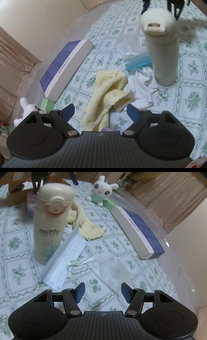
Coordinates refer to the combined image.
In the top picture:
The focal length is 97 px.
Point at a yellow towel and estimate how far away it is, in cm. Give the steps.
Location: (110, 93)
Endpoints: (91, 97), (123, 108)
Span in pixels = sqrt((123 - 91)^2 + (108 - 97)^2) = 34 px
Actual span ≈ 8.5 cm
Depth = focal length * actual span / span in pixels = 97 * 8.5 / 34 = 24.2 cm
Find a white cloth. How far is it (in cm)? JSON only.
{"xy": [143, 88], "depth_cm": 21.7}
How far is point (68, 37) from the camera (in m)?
0.898
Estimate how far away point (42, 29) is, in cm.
93.5
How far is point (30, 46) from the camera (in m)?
0.878
